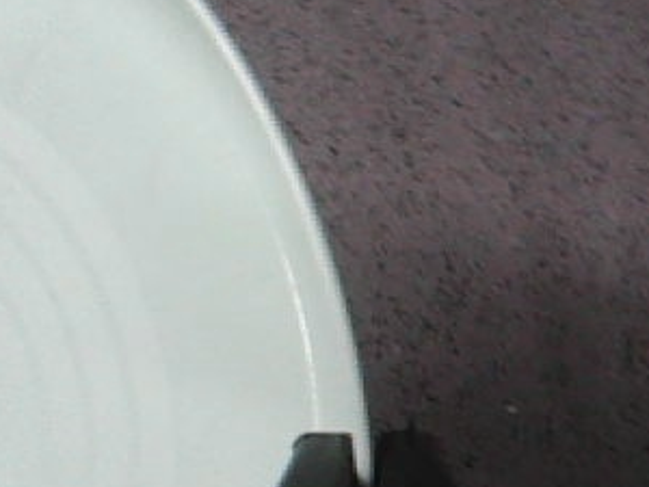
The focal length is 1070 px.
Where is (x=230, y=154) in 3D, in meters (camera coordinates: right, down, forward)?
(-0.014, -0.013, 0.157)

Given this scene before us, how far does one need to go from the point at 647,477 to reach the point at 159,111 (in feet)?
0.74

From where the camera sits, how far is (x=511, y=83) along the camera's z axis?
392 millimetres

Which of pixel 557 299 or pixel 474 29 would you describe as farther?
pixel 474 29

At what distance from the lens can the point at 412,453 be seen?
109 millimetres

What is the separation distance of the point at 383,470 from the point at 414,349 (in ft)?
0.83

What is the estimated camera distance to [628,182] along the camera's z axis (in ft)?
1.20

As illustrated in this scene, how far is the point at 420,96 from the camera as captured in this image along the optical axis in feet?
1.30

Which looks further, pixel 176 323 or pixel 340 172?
pixel 340 172

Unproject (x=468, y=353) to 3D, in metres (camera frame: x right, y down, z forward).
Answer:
(0.048, 0.037, 0.354)

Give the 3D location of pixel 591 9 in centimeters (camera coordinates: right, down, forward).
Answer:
(10.0, -8.8, 39.8)

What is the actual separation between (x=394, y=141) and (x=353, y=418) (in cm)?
24.7

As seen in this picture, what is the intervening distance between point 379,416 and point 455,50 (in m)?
0.14

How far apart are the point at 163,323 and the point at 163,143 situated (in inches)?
1.06

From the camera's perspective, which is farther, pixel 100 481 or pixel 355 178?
pixel 355 178

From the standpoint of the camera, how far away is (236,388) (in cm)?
15.7

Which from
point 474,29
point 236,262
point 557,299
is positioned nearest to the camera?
point 236,262

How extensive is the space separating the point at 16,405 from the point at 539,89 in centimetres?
26.9

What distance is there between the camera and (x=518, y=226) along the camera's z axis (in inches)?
14.51

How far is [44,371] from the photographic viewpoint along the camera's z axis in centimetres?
16.4

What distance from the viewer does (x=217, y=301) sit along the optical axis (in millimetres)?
159

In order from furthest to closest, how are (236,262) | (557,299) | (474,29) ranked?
(474,29) > (557,299) > (236,262)

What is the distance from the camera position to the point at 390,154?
0.39 metres
